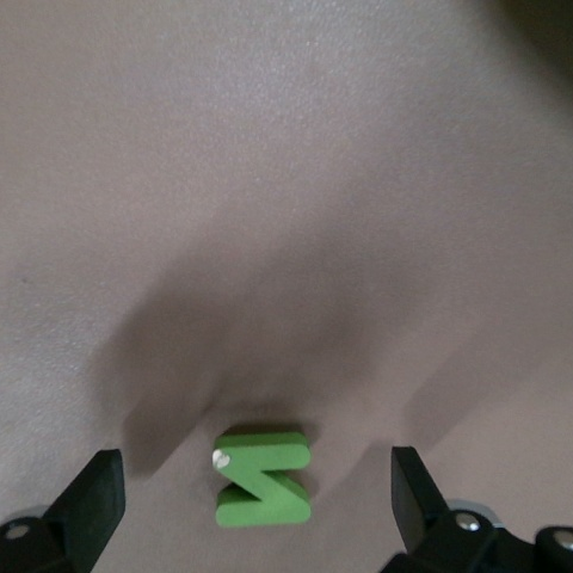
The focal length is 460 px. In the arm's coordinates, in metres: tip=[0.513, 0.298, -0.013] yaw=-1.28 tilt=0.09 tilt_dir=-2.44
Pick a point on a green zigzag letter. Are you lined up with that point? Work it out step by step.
Green zigzag letter: at (263, 481)
Spot straight below the gripper: (257, 456)
Error right in the image ≈ 0.002 m
Error up in the image ≈ -0.002 m
Image right, in the arm's axes = (cos(yaw), sin(yaw)) = (cos(-1.28), sin(-1.28)) = (0.287, -0.958)
Image up, in the arm's axes = (-sin(yaw), cos(yaw)) = (0.958, 0.287)
Move = error right × image right + error up × image up = 0.002 × (0.287, -0.958) + (-0.002) × (0.958, 0.287) = (-0.001, -0.002) m
New position = tip + move = (0.513, 0.298) + (-0.001, -0.002) = (0.512, 0.296) m
Distance to move = √((-0.001)² + (-0.002)²) = 0.002 m
Lined up (within 0.02 m)? 0.002 < 0.02, so yes
